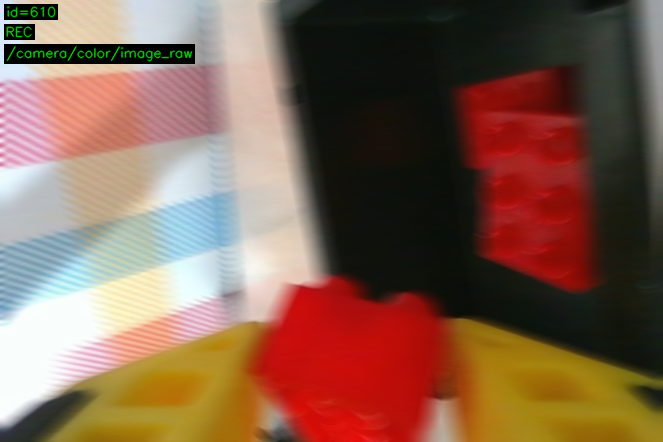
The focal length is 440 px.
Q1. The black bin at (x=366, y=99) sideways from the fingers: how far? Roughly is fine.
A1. Right: 5 millimetres.

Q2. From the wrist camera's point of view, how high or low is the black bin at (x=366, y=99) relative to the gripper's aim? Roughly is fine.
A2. Up: 24 millimetres.

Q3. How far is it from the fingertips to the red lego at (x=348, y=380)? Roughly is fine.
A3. 21 millimetres.

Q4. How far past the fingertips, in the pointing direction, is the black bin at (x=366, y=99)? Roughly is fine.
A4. 101 millimetres.

